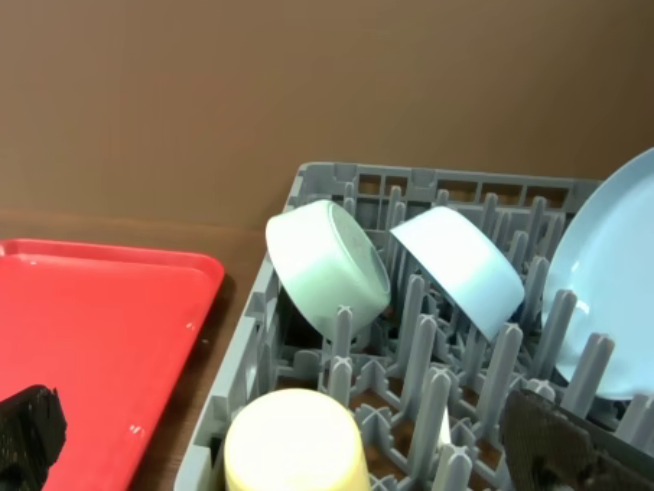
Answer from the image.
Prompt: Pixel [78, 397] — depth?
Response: 13.1 in

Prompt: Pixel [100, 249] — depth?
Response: 20.4 in

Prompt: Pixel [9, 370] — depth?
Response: 13.8 in

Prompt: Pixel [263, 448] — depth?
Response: 7.3 in

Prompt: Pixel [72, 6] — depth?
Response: 20.0 in

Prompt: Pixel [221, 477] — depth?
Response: 7.9 in

